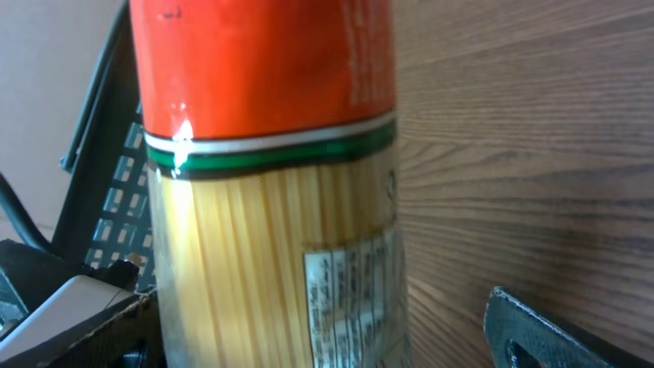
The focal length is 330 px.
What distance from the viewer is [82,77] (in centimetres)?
69.3

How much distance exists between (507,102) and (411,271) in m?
0.16

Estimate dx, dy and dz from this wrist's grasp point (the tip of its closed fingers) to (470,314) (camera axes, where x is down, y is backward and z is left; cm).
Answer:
(5.7, -13.6, -10.3)

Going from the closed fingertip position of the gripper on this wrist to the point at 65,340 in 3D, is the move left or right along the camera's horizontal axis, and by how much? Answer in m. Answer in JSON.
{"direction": "left", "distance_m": 0.050}

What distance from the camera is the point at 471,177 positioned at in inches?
10.38

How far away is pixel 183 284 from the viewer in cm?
6.4

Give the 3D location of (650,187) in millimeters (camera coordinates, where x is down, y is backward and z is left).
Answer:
(3, -171, -169)

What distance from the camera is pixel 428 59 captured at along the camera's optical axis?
35.1 centimetres

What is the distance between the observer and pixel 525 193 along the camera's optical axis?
0.735 ft

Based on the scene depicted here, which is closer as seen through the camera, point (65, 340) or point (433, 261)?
point (65, 340)

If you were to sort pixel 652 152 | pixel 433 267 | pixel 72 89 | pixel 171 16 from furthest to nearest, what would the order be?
1. pixel 72 89
2. pixel 433 267
3. pixel 652 152
4. pixel 171 16

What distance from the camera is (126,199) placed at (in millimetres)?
343

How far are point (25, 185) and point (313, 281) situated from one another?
87.0 cm

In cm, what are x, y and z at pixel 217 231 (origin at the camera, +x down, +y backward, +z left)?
(0.9, -6.1, 2.0)

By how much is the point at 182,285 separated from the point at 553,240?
8.54 inches

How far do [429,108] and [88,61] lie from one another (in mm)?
727

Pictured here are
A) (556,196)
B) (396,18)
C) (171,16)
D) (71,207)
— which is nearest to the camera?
(171,16)

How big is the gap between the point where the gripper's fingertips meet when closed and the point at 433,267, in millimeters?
198

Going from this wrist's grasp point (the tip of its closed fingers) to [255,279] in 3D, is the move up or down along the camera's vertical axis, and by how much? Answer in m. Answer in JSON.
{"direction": "up", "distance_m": 0.017}

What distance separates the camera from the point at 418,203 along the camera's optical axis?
302 mm

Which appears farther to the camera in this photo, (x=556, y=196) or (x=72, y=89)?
(x=72, y=89)

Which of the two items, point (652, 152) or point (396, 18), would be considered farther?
point (396, 18)

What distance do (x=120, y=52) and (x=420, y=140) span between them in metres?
0.29

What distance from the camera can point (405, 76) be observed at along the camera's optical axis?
1.236 feet

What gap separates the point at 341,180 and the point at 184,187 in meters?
0.03

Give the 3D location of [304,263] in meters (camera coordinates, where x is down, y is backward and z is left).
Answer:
(0.015, -0.063, 0.004)

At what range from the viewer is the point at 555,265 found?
0.20 metres
